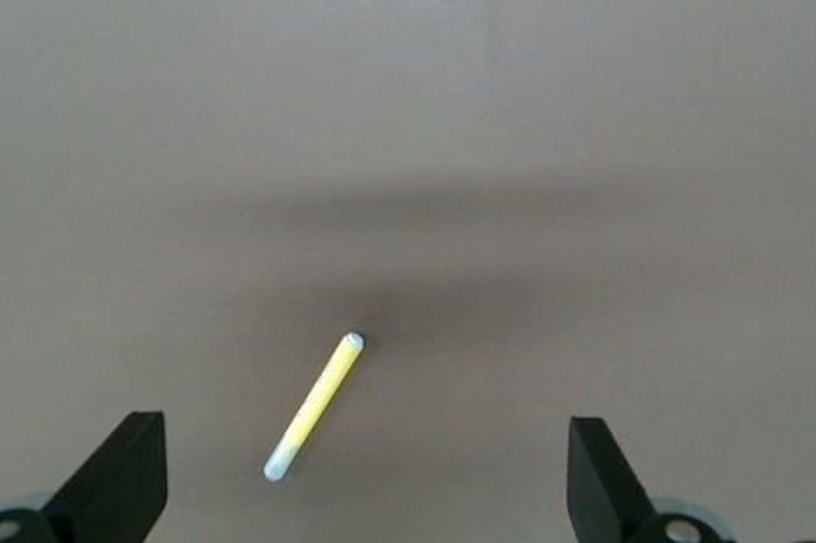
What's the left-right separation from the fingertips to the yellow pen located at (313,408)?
Measured left/right from the fingertips, the yellow pen located at (313,408) sits 0.06 m to the left.
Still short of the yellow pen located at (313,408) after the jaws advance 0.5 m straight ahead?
nope
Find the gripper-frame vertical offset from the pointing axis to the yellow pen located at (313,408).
The up/down move of the end effector in its own frame that lines it up with the yellow pen located at (313,408) is 0.14 m down.
